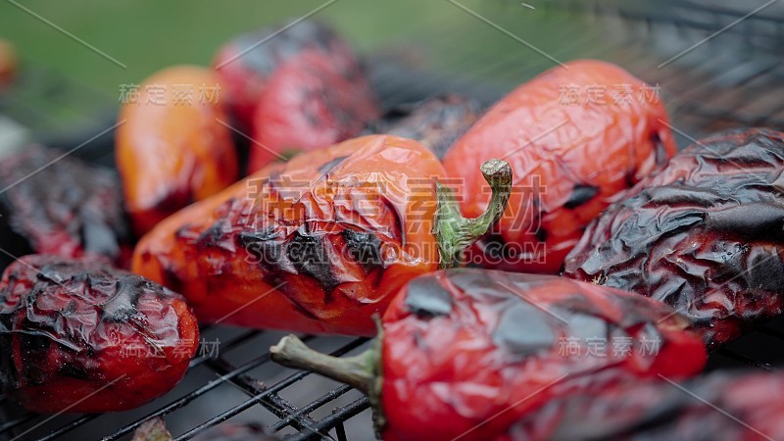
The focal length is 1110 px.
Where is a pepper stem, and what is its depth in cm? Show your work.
Position in the image: (463, 226)
Opposite edges: (440, 267), (508, 163)
Size in pixels = sqrt((508 - 440)**2 + (267 - 163)**2) = 124 px
True size ~ 3.9 cm
Distance = focal length * true size / size in pixels = 1110 * 3.9 / 124 = 34.9 cm
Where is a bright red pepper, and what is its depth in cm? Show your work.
Position in the image: (318, 238)
Opposite edges: (135, 270), (506, 191)
Size in pixels = sqrt((506 - 135)**2 + (270 - 191)**2) = 379 px
True size ~ 12.1 cm
Distance = focal length * true size / size in pixels = 1110 * 12.1 / 379 = 35.4 cm
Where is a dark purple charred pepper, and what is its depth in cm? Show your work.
Position in the image: (431, 121)
Opposite edges: (368, 129), (481, 114)
Size in pixels = sqrt((481 - 368)**2 + (129 - 114)**2) = 114 px
True size ~ 4.4 cm
Distance = focal length * true size / size in pixels = 1110 * 4.4 / 114 = 42.8 cm
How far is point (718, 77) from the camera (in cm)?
50.0
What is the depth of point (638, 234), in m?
0.34
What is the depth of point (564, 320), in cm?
29.5
